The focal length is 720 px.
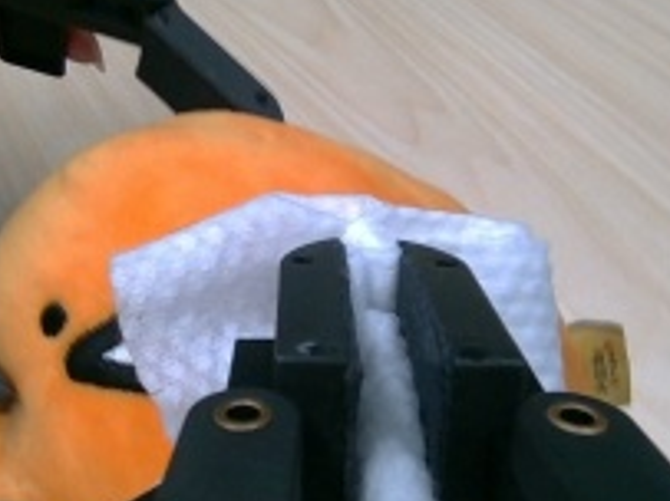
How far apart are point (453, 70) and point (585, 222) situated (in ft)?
0.31

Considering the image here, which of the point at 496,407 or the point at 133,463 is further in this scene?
the point at 133,463

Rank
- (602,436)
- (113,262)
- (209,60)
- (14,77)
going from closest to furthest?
(602,436) < (113,262) < (209,60) < (14,77)

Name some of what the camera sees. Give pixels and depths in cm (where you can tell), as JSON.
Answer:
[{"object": "folded white tissue", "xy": [513, 285], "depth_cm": 11.3}, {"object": "orange plush toy", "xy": [97, 262]}]

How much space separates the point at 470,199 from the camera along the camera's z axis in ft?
0.87

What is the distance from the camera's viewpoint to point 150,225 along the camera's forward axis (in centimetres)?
13.2

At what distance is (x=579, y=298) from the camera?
238mm

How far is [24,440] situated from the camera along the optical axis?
118 mm

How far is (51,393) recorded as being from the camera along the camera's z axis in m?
0.12

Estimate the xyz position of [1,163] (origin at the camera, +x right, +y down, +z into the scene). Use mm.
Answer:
(-136, -36, 285)

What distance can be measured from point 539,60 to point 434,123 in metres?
0.06

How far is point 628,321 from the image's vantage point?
0.763 ft

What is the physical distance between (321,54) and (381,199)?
0.22 metres

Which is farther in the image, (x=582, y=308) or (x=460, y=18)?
(x=460, y=18)

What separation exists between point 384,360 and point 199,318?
0.03 m

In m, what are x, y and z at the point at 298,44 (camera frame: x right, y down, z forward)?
(-0.017, -0.095, 0.328)

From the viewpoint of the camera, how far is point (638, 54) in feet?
1.05

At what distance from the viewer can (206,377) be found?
10.5 centimetres
